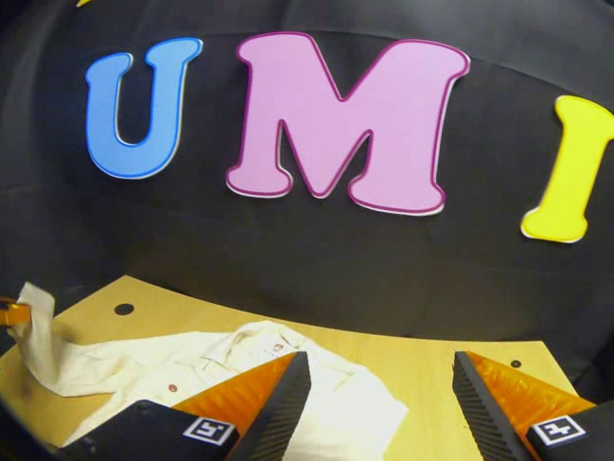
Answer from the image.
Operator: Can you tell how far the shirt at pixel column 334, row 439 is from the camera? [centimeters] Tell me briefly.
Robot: Its depth is about 33.7 centimetres.
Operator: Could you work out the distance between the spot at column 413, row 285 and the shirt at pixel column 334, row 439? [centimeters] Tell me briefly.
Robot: Estimated: 34.9 centimetres.
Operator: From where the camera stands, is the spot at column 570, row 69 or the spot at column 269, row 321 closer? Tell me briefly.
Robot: It's the spot at column 570, row 69.
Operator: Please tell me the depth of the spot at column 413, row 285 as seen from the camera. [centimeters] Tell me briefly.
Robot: I'd estimate 53.7 centimetres.
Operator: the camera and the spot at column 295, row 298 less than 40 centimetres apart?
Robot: no
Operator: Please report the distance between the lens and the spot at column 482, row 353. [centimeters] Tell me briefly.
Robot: Approximately 52.1 centimetres.
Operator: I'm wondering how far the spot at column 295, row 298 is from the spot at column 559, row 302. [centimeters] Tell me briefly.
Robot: About 59.2 centimetres apart.
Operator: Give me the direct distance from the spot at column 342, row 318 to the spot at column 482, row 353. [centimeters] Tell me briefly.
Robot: That's roughly 32.1 centimetres.
